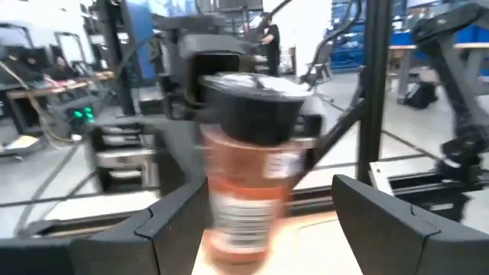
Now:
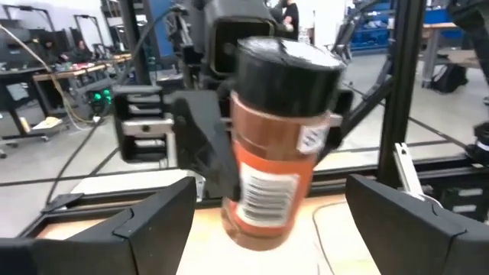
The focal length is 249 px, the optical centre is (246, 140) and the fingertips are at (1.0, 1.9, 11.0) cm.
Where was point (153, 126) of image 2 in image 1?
[129, 157]
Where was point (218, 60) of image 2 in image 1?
[194, 91]
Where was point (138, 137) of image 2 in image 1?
[114, 168]
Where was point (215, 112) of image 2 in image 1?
[193, 142]
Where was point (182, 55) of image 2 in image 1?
[161, 83]
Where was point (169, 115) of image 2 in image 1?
[147, 145]
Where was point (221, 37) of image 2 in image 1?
[196, 69]
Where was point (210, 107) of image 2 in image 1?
[188, 136]
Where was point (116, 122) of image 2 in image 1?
[91, 152]
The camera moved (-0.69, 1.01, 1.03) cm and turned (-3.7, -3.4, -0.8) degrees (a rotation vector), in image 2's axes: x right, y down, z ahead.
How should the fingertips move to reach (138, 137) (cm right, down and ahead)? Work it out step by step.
Same point in image 1: (114, 168)
Lens distortion: small
Without the rotation = (114, 168) rotated by (3.7, 3.4, 0.8) degrees = (133, 150)
Parallax in y = 150 − 137 = 13 px
Pixels from centre = 150 − 140 = 10 px
Depth = (focal length × move down − pixels from centre × move ahead) ÷ parallax = (249 × 1.01 − 10 × 1.03) ÷ 13 = (251.49 − 10.3) ÷ 13 = 241.19 ÷ 13 = 18.6 cm
Right of the camera = (x − centre x) × depth ÷ focal length = (138 − 246) × 18.6 ÷ 249 = -8.1 cm
Down from the camera = (y − centre y) × depth ÷ focal length = (137 − 140) × 18.6 ÷ 249 = -0.2 cm
From the fingertips = (right, down, depth) − fingertips = (-8.1, -0.2, 18.6) − (1.0, 1.9, 11.0) = (-9.1, -2.1, 7.6) cm
Between the fingers? no
